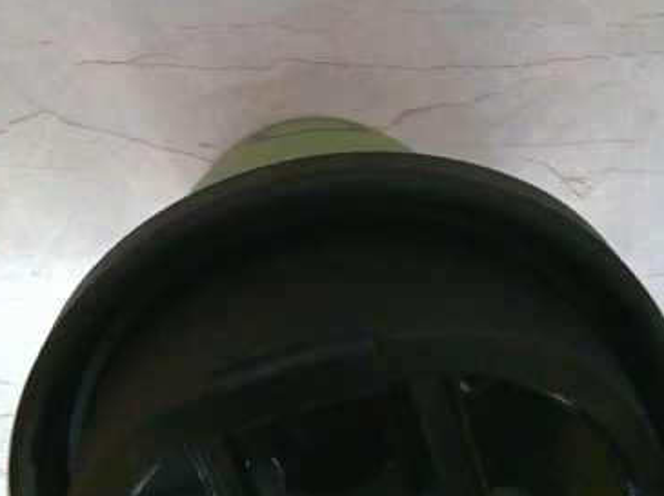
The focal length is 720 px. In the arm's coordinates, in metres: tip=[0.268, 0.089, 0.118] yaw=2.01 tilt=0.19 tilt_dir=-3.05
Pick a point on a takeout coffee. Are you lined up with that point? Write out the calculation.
Takeout coffee: pixel (357, 396)
Where the gripper would land: (332, 468)
Error right in the image ≈ 0.002 m
Error up in the image ≈ 0.020 m
Image right, in the arm's axes = (cos(yaw), sin(yaw)) = (cos(2.01), sin(2.01)) = (-0.425, 0.905)
Image up, in the arm's axes = (-sin(yaw), cos(yaw)) = (-0.905, -0.425)
Move = error right * image right + error up * image up = 0.002 * (-0.425, 0.905) + 0.020 * (-0.905, -0.425) = (-0.019, -0.007) m
Target = tip + move = (0.268, 0.089) + (-0.019, -0.007) = (0.249, 0.082) m
Distance to move = sqrt((-0.019)^2 + (-0.007)^2) = 0.02025 m
Lined up (within 0.02 m)? 0.02025 >= 0.02, so no
